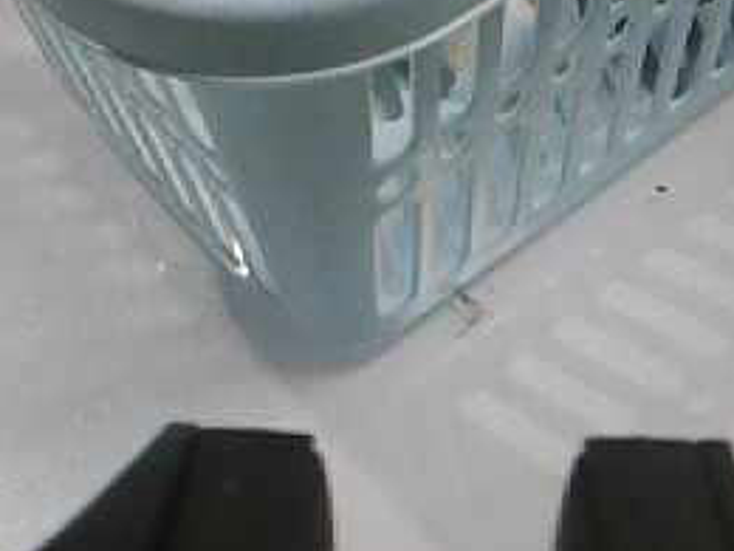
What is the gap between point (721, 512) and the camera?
0.103 m

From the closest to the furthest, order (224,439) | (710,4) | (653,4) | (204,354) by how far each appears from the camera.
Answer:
(224,439) → (653,4) → (710,4) → (204,354)

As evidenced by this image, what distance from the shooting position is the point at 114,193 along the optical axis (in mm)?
459

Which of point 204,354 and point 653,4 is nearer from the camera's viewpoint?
point 653,4

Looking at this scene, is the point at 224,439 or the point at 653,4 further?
the point at 653,4

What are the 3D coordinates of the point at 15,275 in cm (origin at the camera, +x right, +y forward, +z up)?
(-11.0, 44.5, 0.0)

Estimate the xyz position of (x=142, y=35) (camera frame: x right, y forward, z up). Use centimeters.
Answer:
(-4.0, 25.0, 4.3)

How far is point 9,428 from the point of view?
0.415m

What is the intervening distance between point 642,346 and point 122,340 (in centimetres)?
15.7

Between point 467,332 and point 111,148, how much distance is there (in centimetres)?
14.0

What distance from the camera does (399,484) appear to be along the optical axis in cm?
39.4

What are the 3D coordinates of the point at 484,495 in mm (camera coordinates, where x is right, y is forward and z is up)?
(33, 390, -62)

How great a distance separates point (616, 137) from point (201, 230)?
128 millimetres

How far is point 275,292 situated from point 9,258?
104 millimetres

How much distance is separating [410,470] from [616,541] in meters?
0.302

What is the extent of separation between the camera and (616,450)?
111 millimetres

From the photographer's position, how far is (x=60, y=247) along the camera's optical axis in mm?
449

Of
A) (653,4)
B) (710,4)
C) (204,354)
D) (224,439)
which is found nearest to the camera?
(224,439)

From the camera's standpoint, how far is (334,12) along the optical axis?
24.2cm

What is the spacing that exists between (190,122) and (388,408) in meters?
0.118

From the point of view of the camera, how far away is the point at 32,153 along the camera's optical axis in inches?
18.54

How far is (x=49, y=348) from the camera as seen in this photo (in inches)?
16.89
